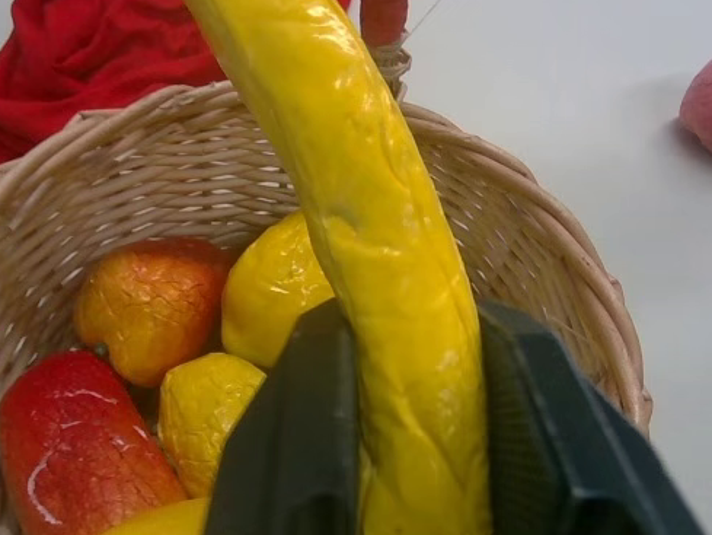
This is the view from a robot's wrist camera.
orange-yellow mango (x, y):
x=155, y=305
